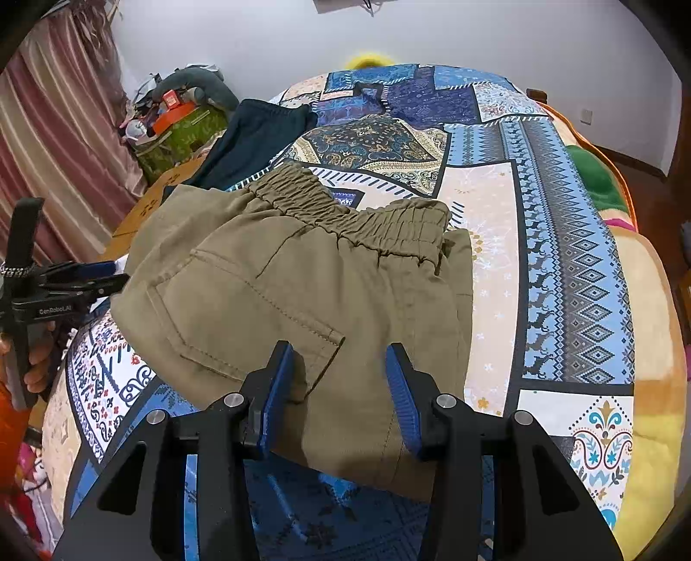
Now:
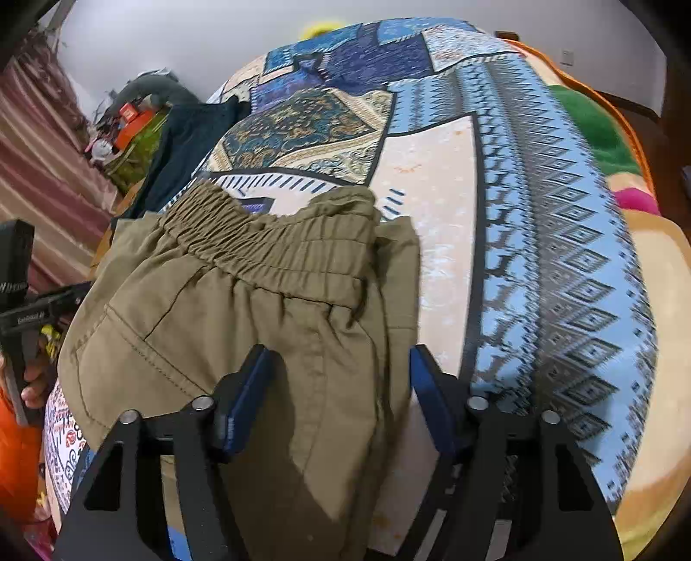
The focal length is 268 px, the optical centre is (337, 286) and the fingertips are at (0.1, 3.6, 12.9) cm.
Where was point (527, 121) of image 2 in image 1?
[551, 175]
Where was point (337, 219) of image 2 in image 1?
[424, 210]
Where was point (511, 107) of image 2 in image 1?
[540, 162]
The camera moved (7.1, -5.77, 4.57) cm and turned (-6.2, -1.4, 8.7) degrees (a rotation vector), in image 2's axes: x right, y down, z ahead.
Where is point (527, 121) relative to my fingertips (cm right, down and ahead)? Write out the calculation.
In image 1: (551, 175)
Lens distortion: too large to triangulate
Depth ≈ 13.9 cm
Right of the camera ≈ 15.0 cm
Down from the camera ≈ -13.1 cm
Offset = (right, down, depth) - fingertips = (15.0, -13.1, 13.9) - (0.1, 3.6, 12.9) = (14.9, -16.7, 1.0) cm
Would closing now pinch that exact spot? no
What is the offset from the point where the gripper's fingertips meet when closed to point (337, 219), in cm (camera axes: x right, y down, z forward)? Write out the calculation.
In image 1: (424, 210)
Lens distortion: too large to triangulate
Depth ≈ 14.8 cm
Right of the camera = (x - centre x) · depth / focal length = (337 - 337) · 14.8 / 268 = 0.0 cm
Down from the camera = (y - centre y) · depth / focal length = (219 - 286) · 14.8 / 268 = -3.7 cm
Offset = (right, down, depth) - fingertips = (0.0, -3.7, 14.8) - (0.1, 3.6, 12.9) = (-0.1, -7.3, 1.9) cm
Would closing now pinch that exact spot? no
